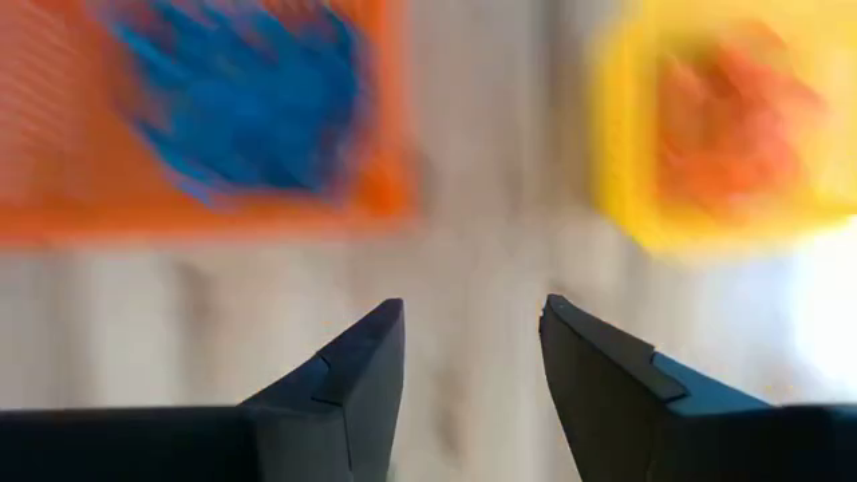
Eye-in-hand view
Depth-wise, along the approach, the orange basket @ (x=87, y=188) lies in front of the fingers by 88mm.
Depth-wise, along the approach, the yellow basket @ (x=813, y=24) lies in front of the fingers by 131mm.
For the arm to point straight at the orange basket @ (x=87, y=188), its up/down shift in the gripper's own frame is 12mm up.
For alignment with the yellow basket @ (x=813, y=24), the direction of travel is right.
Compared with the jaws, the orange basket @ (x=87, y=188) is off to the left.
